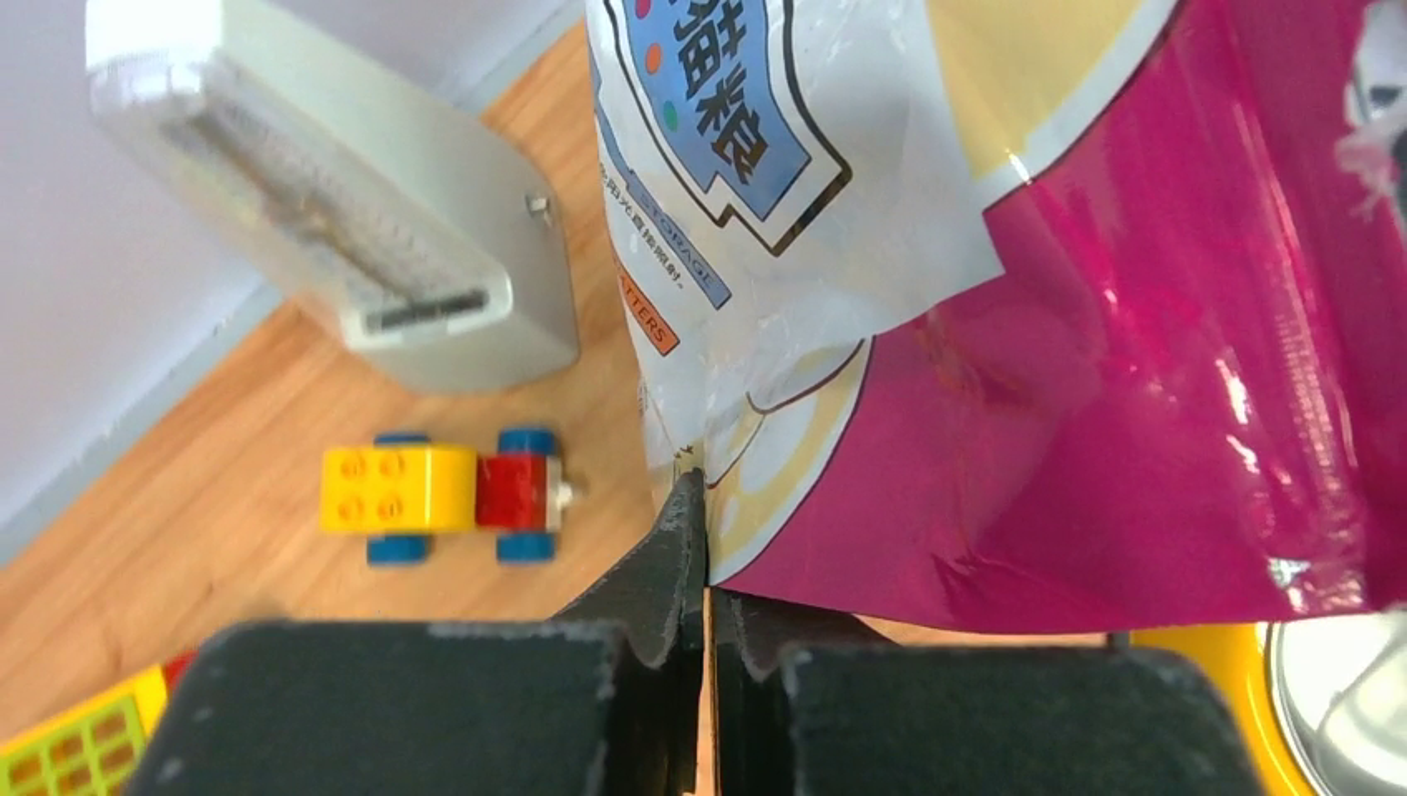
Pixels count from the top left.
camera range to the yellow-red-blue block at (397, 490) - 0.270 meters
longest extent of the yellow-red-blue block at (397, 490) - 0.059 meters
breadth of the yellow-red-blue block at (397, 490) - 0.032 meters
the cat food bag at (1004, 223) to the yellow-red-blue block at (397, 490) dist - 0.250 meters
